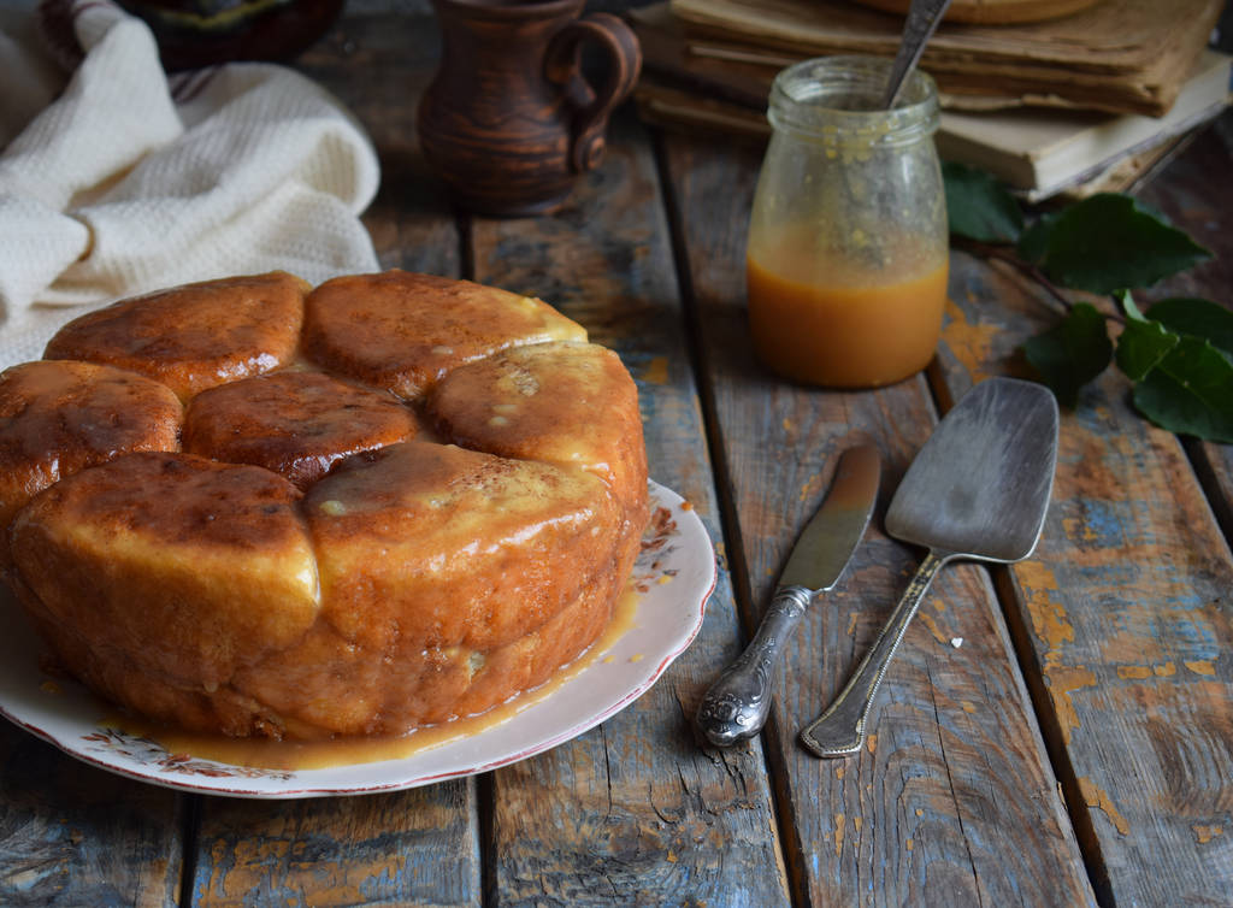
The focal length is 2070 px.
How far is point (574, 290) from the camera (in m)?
0.903
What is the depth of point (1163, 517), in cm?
75.3
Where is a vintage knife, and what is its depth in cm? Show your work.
Position in the image: (792, 597)
Edges: (714, 743), (877, 449)
Size in the image = sqrt((877 - 714)^2 + (743 - 449)^2) = 336 px
Real size: about 11.3 cm
Distance from the camera = focal length * real size / size in the image = 2070 * 11.3 / 336 = 69.6 cm
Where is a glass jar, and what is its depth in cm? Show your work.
Position in the image: (848, 228)
Edges: (844, 385), (853, 57)
Size in the image = sqrt((853 - 844)^2 + (385 - 57)^2) = 328 px
Real size: about 12.7 cm
Distance from the camera = focal length * real size / size in the image = 2070 * 12.7 / 328 = 80.1 cm
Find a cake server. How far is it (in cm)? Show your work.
Position in the image: (956, 522)
Edges: (819, 755), (1037, 385)
Size in the image = sqrt((1037 - 819)^2 + (755 - 385)^2) = 429 px
Real size: about 15.3 cm
Distance from the camera = focal length * real size / size in the image = 2070 * 15.3 / 429 = 73.8 cm
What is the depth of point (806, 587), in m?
0.697
